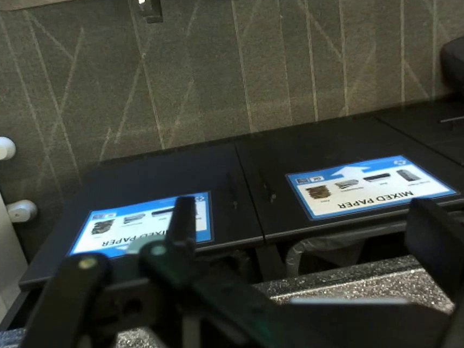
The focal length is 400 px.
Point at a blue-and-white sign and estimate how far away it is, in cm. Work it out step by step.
Position in the image: (354, 187)
Edges: (299, 197), (429, 175)
Size in the image = sqrt((429 - 299)^2 + (197 - 175)^2) = 132 px
Real size ≈ 26.6 cm
Distance = focal length * real size / size in the image = 400 * 26.6 / 132 = 80.6 cm
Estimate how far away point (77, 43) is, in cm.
118.1
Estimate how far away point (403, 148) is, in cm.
95.7
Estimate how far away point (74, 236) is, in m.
0.84
